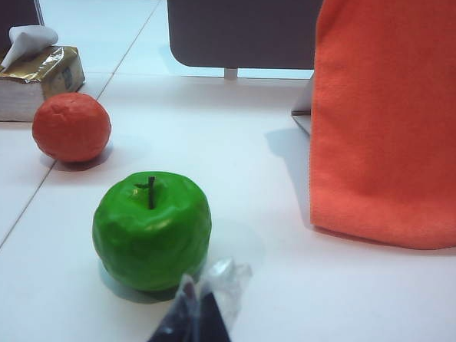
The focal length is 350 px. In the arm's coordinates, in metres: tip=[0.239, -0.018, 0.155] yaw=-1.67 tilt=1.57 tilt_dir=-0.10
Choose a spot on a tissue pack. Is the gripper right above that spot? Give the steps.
Tissue pack: pixel (13, 93)
Going straight down, the gripper lands: below the image
Offset right in the image ≈ -0.256 m
Offset up in the image ≈ 0.342 m
Image right, in the arm's axes = (cos(yaw), sin(yaw)) = (cos(-1.67), sin(-1.67)) = (-0.099, -0.995)
Image up, in the arm's axes = (-sin(yaw), cos(yaw)) = (0.995, -0.099)
Move = offset right * image right + offset up * image up = -0.256 * (-0.099, -0.995) + 0.342 * (0.995, -0.099) = (0.366, 0.221) m
Target = tip + move = (0.239, -0.018) + (0.366, 0.221) = (0.605, 0.203) m
Length of the move = sqrt(0.366^2 + 0.221^2) = 0.428 m
Lined up (within 0.02 m)? 0.428 >= 0.02, so no
